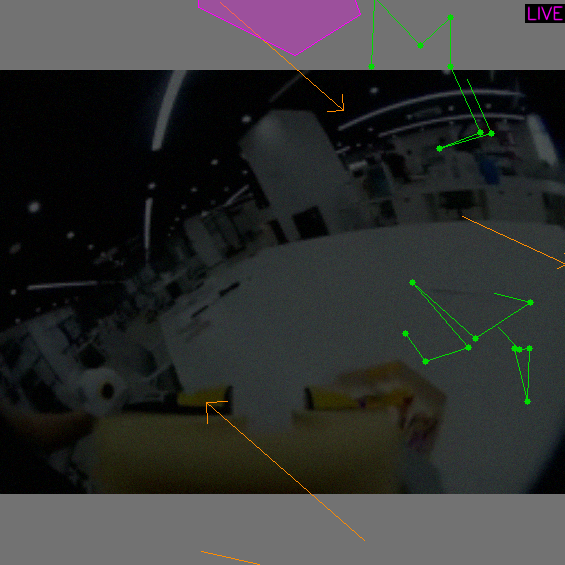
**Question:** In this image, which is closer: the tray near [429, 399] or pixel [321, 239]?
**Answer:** the tray near [429, 399]

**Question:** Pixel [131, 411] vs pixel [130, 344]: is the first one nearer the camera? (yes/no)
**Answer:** yes

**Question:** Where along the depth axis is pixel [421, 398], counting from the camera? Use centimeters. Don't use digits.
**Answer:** twenty-one centimetres

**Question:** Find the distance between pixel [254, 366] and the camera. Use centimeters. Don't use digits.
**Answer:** forty-seven centimetres

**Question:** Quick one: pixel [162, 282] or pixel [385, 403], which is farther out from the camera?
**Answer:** pixel [162, 282]

